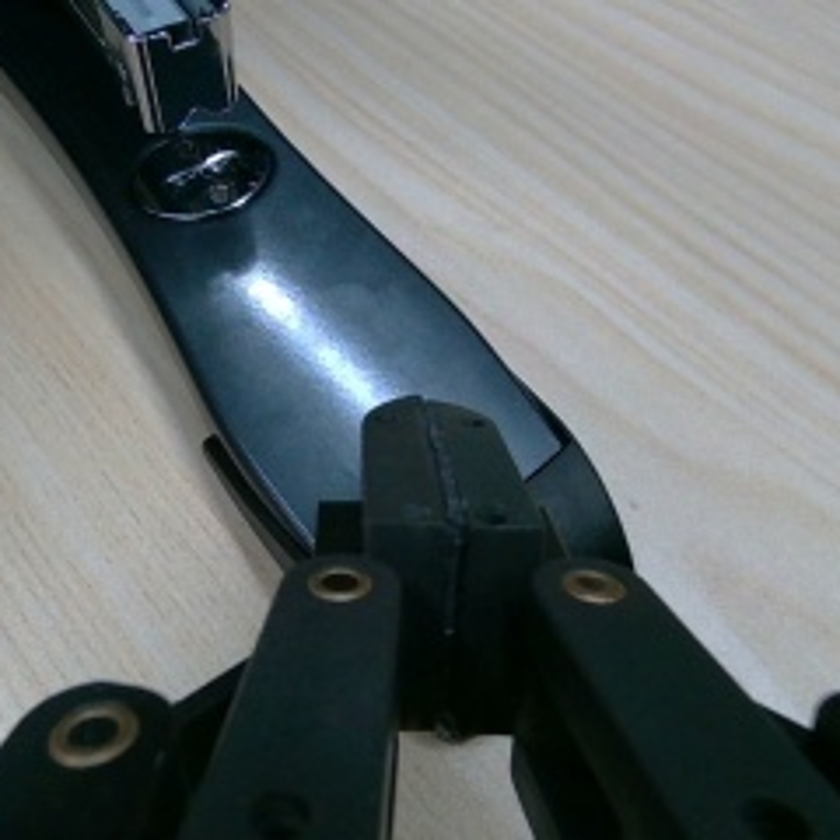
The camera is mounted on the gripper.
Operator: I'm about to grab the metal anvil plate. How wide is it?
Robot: 1.0 in.
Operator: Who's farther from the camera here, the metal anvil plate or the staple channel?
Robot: The metal anvil plate.
